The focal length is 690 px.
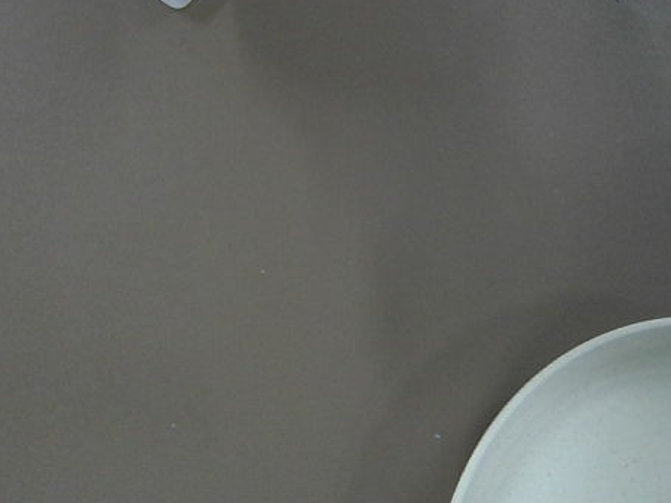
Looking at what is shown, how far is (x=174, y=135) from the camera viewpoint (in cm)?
27.0

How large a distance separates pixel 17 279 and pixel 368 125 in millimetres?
142

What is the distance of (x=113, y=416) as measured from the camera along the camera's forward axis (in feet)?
0.812

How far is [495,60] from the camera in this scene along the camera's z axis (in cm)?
28.6

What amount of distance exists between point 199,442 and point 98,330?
5.4cm

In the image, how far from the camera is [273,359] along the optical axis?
25.5 cm

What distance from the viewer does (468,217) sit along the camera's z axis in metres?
0.271

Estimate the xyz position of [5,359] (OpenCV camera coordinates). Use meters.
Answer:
(-0.115, 0.038, 0.249)

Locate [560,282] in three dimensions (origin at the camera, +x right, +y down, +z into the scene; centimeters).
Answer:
(8.9, 1.2, 26.9)

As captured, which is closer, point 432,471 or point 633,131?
point 432,471

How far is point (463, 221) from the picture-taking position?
27.1 cm

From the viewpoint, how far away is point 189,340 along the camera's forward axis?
0.254 m

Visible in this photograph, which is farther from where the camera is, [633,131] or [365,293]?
[633,131]

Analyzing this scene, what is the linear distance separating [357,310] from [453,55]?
0.115 m

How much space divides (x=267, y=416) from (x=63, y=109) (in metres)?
0.140

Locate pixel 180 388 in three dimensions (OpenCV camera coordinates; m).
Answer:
(-0.055, 0.049, 0.251)

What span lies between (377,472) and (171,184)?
13.1 centimetres

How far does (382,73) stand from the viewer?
281 millimetres

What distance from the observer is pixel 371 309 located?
261mm

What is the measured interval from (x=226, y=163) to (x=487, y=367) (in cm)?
12.7

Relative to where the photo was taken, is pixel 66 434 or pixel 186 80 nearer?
pixel 66 434
